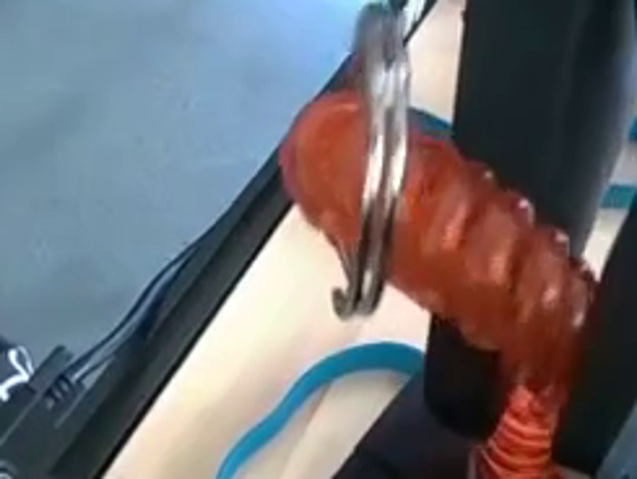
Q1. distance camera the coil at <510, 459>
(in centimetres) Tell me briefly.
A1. It's roughly 8 cm from the lens.

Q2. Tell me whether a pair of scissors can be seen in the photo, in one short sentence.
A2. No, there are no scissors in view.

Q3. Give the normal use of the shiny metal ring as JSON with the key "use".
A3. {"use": "holding keys together"}

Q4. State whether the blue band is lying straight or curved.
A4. Curved

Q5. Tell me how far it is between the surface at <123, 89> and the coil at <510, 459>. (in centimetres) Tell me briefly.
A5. About 165 cm apart.

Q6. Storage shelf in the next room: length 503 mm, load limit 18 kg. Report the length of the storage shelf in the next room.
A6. 503 mm

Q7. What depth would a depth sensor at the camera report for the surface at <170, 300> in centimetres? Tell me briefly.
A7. Its depth is about 33 cm.

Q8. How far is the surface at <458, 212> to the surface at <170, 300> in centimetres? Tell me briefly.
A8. 27 cm

